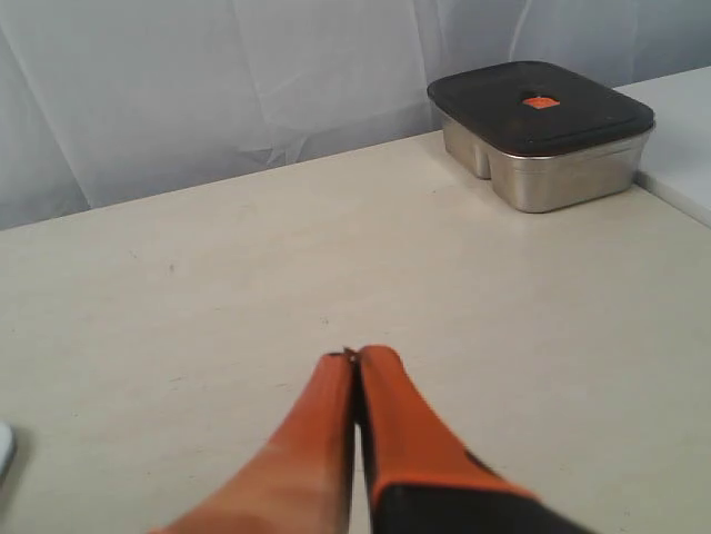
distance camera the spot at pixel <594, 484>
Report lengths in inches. Around 11.0 inches.
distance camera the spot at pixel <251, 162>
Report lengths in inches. Close to 27.2 inches.
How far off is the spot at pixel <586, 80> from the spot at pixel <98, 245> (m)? Looks like 0.516 meters.
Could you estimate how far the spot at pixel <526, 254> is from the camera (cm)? Looks like 44.7 centimeters.
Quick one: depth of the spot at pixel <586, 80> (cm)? 54.8 centimeters.
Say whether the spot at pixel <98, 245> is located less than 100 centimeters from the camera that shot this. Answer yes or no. Yes
